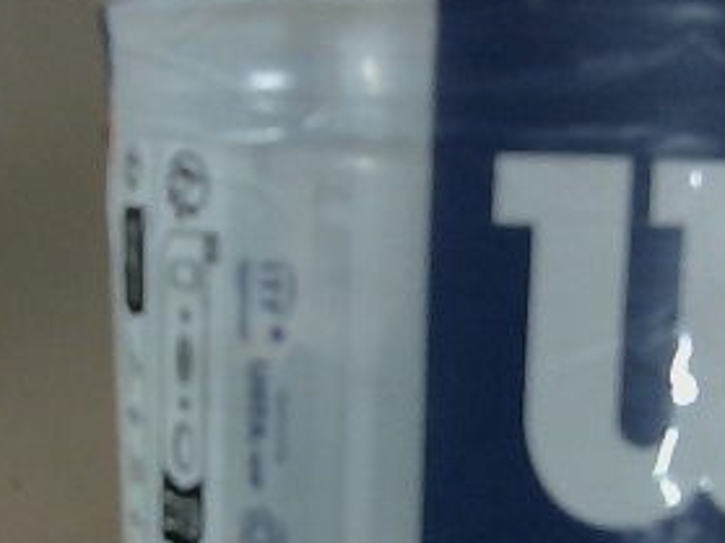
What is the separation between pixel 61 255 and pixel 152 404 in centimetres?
18.1

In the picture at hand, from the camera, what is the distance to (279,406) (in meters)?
0.105

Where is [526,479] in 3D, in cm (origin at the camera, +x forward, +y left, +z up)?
(10.2, -1.4, -1.8)

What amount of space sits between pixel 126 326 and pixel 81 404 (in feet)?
0.575

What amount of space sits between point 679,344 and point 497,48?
0.100 ft

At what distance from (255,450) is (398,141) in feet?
0.098

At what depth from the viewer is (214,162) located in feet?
0.346

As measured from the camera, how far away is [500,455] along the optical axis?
0.335 feet

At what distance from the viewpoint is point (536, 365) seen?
102mm

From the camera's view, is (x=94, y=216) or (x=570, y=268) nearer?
(x=570, y=268)

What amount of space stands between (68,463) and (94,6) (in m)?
0.110

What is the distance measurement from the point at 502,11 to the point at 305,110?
1.8cm

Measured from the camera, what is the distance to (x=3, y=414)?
280mm

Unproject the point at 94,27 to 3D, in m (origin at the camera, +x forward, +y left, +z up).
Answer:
(0.291, 0.065, 0.059)

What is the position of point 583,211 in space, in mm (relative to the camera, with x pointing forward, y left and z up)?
(101, -18, 5)

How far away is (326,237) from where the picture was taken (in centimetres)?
10.2

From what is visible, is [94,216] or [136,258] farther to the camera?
[94,216]

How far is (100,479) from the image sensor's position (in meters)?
0.283

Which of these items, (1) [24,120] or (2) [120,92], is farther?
(1) [24,120]

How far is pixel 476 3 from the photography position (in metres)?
0.099

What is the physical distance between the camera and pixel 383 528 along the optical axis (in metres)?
0.103
